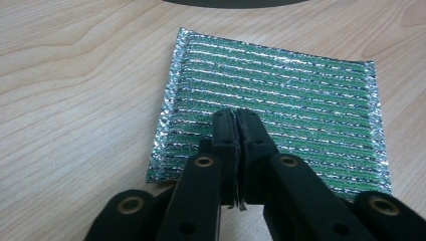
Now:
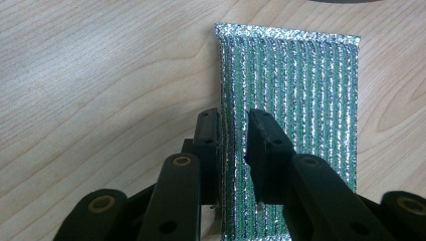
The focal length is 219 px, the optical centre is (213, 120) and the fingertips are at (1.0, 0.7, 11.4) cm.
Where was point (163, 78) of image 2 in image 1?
[38, 60]
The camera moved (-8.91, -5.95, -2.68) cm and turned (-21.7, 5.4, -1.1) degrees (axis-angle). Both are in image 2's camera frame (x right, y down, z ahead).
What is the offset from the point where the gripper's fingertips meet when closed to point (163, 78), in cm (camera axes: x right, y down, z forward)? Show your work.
Same point in image 1: (38, 60)
Lens distortion: small
Without the rotation = (38, 60) rotated by (21.7, -5.4, 1.1) degrees = (-43, -63)
Disparity in x = -43 - 163 = -206 px
Pixels from centre = -43 - 213 = -256 px
Depth = (focal length · move right - pixels from centre · move ahead) / disparity = (219 · (-8.91) - (-256) · (-2.68)) / (-206) = (-1951.29 - 686.08) / (-206) = -2637.37 / (-206) = 12.8 cm
Right of the camera = (x - centre x) · depth / focal length = (163 - 213) · 12.8 / 219 = -2.9 cm
Down from the camera = (y - centre y) · depth / focal length = (78 - 120) · 12.8 / 219 = -2.5 cm
From the fingertips = (right, down, depth) - fingertips = (-2.9, -2.5, 12.8) - (1.0, 0.7, 11.4) = (-3.9, -3.2, 1.4) cm
Between the fingers? no
